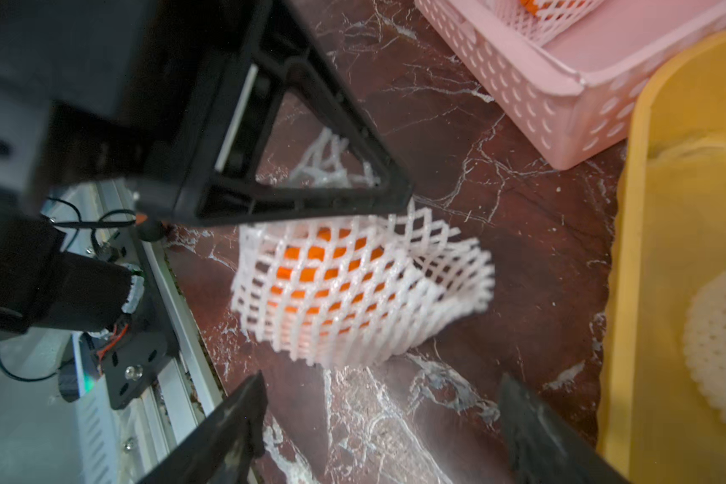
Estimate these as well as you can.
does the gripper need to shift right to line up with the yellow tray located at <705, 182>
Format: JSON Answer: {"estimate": true}
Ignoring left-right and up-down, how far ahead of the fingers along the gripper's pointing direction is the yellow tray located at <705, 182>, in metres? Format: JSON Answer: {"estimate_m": 0.086}
